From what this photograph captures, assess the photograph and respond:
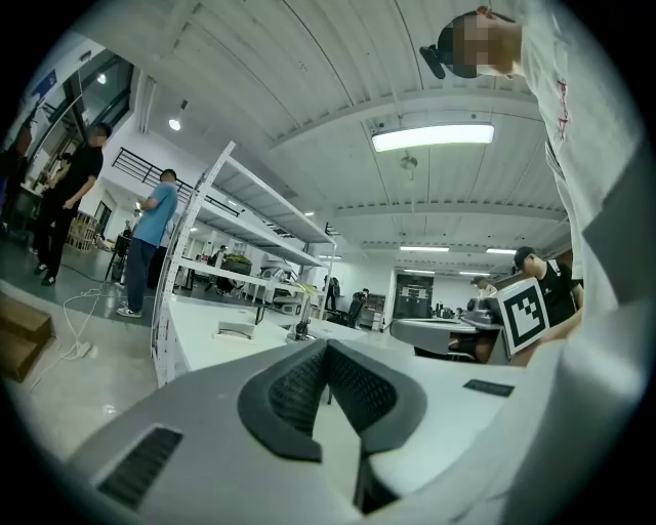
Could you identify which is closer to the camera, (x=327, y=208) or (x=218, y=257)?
(x=218, y=257)

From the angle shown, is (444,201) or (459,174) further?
(444,201)

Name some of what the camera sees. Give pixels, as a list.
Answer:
- glasses case (238, 330)

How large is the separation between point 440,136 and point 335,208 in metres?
2.520

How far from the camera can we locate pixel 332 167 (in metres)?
2.196

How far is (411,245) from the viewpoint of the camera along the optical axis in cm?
373.9

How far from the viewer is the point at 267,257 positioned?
4686 mm

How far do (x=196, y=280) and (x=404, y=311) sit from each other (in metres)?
7.274

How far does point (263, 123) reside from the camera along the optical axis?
4.980ft

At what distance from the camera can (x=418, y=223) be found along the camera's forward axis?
310.7 centimetres

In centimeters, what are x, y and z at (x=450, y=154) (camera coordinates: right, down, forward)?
(154.4, -134.1, 140.0)

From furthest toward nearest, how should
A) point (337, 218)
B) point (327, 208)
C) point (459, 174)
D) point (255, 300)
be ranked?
point (255, 300)
point (337, 218)
point (327, 208)
point (459, 174)

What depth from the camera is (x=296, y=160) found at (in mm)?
2149

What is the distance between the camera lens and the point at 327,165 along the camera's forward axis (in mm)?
2172

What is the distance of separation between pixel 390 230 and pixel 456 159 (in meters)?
2.398

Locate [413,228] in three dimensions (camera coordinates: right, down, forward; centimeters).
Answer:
(202.5, -77.3, 331.7)

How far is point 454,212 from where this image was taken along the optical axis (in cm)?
218.1

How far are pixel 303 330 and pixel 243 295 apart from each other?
176.19 inches
